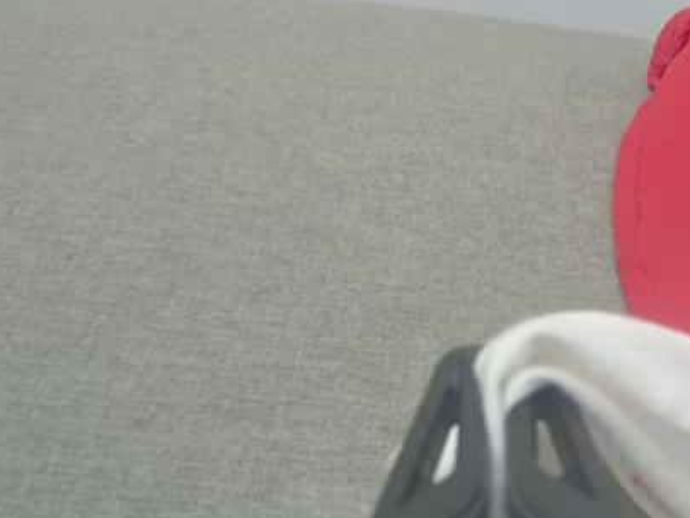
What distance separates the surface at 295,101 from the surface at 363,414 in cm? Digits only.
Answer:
17.7
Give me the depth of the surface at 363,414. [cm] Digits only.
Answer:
23.9
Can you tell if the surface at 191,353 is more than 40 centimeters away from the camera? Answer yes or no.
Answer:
No.
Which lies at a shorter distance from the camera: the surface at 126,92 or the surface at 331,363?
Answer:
surface at 331,363
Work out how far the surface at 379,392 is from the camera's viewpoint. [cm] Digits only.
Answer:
24.4
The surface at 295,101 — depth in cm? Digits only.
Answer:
37.5
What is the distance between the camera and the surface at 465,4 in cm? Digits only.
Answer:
66.5
